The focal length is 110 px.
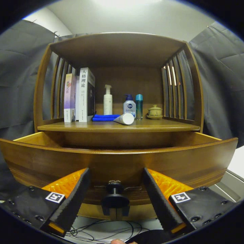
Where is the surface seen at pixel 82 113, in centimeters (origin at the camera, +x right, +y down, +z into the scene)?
(-16.1, -4.2, 43.5)

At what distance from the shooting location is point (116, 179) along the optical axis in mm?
137

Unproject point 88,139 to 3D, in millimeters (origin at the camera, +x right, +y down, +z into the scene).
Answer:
(-134, 76, 417)

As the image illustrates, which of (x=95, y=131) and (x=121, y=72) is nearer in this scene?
(x=95, y=131)

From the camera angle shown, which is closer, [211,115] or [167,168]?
[167,168]

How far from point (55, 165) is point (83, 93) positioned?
36.6 cm

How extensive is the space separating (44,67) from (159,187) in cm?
49.3

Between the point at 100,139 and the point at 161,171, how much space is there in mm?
314

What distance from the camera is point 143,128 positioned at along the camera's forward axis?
0.307 meters

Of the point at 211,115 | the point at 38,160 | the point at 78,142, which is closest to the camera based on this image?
the point at 38,160

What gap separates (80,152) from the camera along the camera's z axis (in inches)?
5.15

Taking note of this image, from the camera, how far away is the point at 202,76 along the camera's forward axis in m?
0.832

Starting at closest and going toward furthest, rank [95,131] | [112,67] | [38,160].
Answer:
[38,160] < [95,131] < [112,67]

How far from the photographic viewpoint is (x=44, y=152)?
128 mm

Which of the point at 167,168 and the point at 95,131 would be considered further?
the point at 95,131

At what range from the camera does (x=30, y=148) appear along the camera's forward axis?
0.416 feet

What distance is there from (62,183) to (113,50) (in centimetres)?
56.3

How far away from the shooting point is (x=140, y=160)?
13.6 centimetres

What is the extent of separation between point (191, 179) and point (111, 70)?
68.1 centimetres

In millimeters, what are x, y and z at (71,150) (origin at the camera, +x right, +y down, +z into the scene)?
(-67, 43, 131)

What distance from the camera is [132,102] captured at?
52.8 centimetres

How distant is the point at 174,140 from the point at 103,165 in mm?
361

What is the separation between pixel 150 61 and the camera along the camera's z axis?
53.1cm
